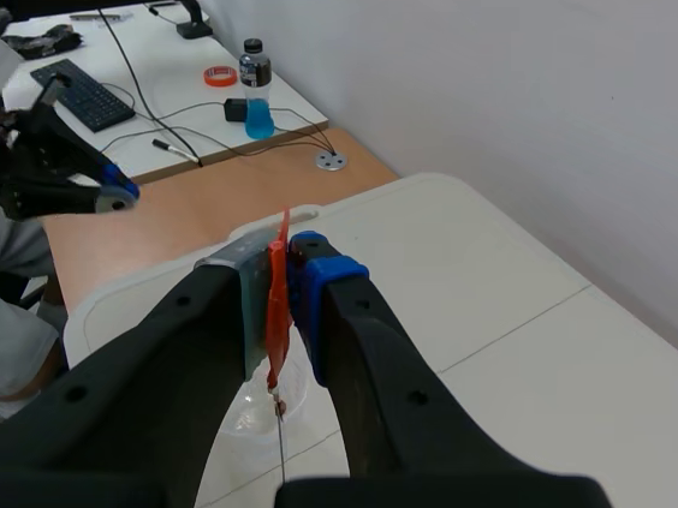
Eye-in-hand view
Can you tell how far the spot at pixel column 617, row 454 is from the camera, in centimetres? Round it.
43 cm
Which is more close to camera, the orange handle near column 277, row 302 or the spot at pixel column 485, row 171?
the orange handle near column 277, row 302
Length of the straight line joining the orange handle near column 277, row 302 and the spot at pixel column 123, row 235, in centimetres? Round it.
86 cm
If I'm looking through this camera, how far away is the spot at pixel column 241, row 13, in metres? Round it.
1.40 m
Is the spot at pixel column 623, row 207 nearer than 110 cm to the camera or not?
yes
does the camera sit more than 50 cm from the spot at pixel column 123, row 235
yes
